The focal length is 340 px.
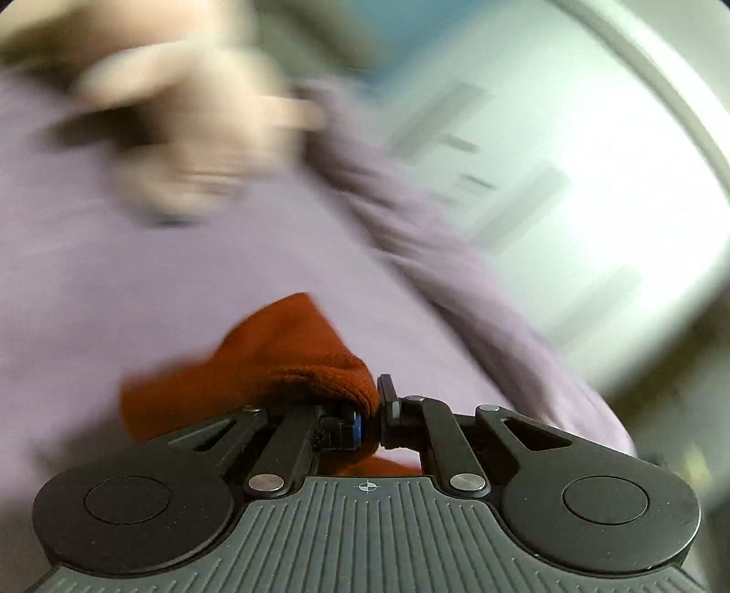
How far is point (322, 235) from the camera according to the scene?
25.05 inches

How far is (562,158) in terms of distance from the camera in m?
1.749

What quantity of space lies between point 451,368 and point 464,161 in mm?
1731

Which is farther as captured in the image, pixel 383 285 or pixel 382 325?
pixel 383 285

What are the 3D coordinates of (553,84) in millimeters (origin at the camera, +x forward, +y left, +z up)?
(1642, -1220, 1415)

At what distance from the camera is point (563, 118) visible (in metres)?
1.681

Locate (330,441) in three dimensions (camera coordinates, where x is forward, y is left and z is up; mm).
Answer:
(100, 11, -44)

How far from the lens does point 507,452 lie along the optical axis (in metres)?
0.070

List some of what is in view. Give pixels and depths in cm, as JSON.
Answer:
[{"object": "plush toy", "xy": [192, 137], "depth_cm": 28.5}, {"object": "purple bed cover", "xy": [137, 282], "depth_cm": 25.2}]

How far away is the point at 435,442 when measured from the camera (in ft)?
0.252

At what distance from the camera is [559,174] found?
177.9 centimetres

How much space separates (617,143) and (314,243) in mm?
2162

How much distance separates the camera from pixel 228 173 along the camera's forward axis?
0.336 metres

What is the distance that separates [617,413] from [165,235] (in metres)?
3.923

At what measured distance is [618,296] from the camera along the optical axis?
68.66 inches

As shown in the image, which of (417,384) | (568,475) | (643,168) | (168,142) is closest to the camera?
(568,475)

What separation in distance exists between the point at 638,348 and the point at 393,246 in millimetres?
2000

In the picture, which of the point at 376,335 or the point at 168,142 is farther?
the point at 376,335
